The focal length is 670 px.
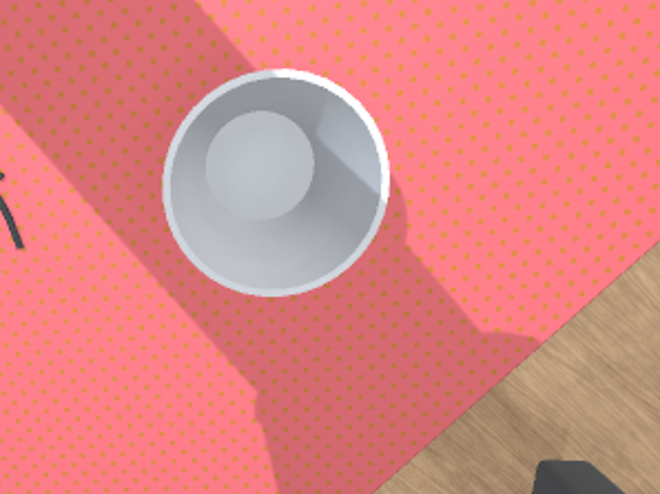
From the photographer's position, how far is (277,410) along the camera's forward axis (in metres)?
0.390

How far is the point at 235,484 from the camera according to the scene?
396 millimetres

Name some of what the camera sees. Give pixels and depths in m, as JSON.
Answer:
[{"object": "cup", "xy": [275, 182], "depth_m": 0.359}]

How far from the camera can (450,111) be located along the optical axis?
372 mm

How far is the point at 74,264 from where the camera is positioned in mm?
352
